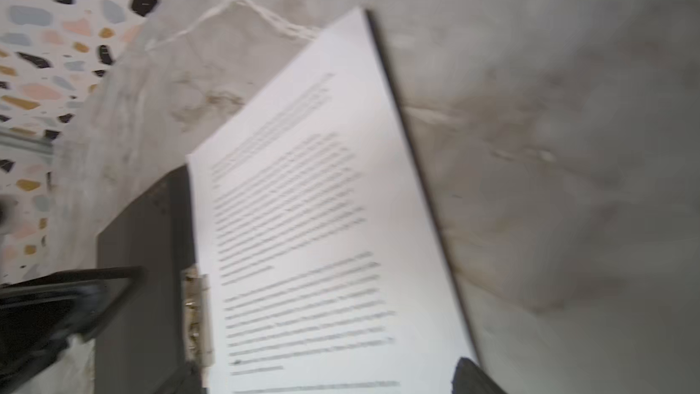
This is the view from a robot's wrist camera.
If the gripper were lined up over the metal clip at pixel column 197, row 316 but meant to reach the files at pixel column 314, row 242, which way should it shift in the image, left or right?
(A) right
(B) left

A

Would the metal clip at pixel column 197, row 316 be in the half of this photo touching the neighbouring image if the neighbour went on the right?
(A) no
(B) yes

A

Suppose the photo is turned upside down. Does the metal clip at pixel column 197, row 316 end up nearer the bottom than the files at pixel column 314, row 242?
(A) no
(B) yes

A

